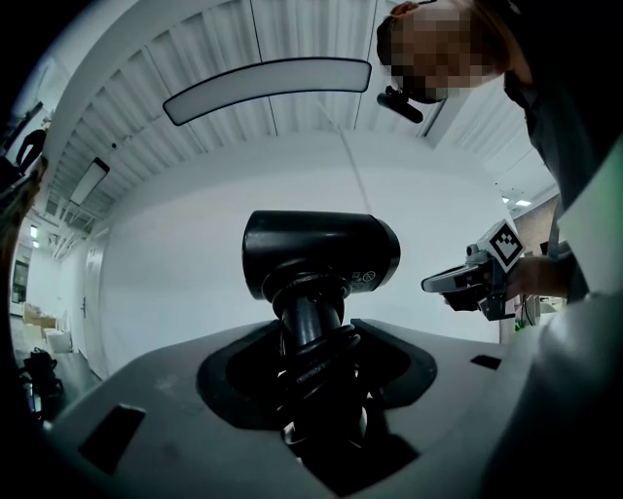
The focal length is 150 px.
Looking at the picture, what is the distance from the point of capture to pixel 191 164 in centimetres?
110.9

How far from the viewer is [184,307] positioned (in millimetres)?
760

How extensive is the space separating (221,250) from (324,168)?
0.91m

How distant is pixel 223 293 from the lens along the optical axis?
2.578 ft

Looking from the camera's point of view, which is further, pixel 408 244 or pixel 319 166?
pixel 319 166

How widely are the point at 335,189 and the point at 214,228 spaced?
34.01 inches

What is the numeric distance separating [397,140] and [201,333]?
7.247ft

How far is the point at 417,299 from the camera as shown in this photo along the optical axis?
2.348ft

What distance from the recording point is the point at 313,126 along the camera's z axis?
3.593 feet

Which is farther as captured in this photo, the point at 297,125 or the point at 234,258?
the point at 297,125

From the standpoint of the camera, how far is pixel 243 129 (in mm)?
1016

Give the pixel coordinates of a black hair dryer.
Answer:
[320, 252]

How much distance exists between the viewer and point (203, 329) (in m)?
0.72

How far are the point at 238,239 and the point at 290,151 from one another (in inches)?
31.69

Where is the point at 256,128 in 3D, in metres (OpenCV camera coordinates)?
(-0.500, -1.069, 1.037)

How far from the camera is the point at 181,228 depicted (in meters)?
0.91

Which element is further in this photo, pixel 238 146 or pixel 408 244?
pixel 238 146

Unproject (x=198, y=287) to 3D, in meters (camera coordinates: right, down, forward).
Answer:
(-0.745, 0.254, 0.794)
